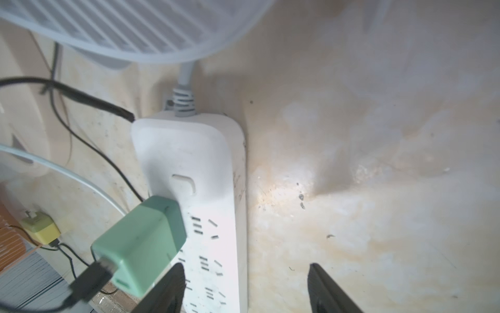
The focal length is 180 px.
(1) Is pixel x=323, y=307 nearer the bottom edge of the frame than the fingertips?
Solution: yes
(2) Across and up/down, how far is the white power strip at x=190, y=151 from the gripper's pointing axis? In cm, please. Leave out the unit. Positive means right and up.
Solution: -3.3, 4.9
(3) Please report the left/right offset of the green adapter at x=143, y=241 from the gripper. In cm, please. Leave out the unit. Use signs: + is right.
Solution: -6.0
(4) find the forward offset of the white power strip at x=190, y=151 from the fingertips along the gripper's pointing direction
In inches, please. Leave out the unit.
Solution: 1.1
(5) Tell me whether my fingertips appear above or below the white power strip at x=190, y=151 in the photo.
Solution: below
